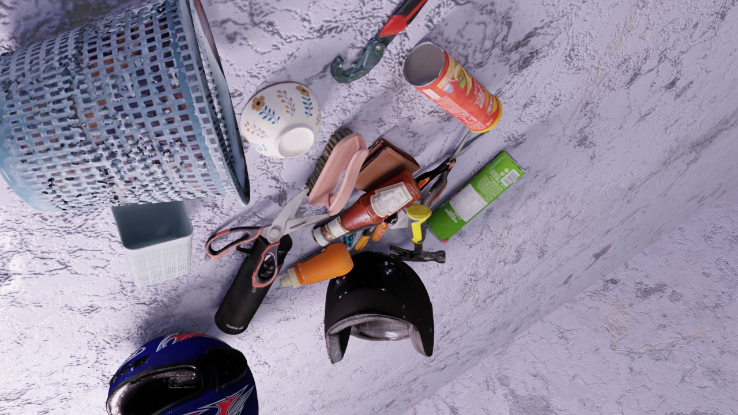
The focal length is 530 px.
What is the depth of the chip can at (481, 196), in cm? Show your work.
Opposite edges: (433, 234), (514, 161)
Physical size across the line of sight ~ 23.6 cm
Size in the image = sqrt((514 - 433)**2 + (234 - 161)**2) = 109 px
Distance = focal length * physical size / size in the image = 530 * 23.6 / 109 = 114.8 cm
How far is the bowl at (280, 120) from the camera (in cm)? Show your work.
Opposite edges: (240, 120), (321, 120)
Physical size across the line of sight ~ 11.1 cm
Size in the image = 321 - 240 = 81 px
Distance = focal length * physical size / size in the image = 530 * 11.1 / 81 = 72.6 cm
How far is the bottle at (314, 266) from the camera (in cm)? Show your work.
Opposite edges: (282, 286), (347, 248)
Physical size across the line of sight ~ 15.1 cm
Size in the image = sqrt((347 - 282)**2 + (286 - 248)**2) = 75 px
Distance = focal length * physical size / size in the image = 530 * 15.1 / 75 = 106.7 cm
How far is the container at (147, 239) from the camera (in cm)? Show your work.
Opposite edges: (147, 203), (170, 279)
Physical size across the line of sight ~ 11.1 cm
Size in the image = sqrt((170 - 147)**2 + (279 - 203)**2) = 79 px
Distance = focal length * physical size / size in the image = 530 * 11.1 / 79 = 74.5 cm
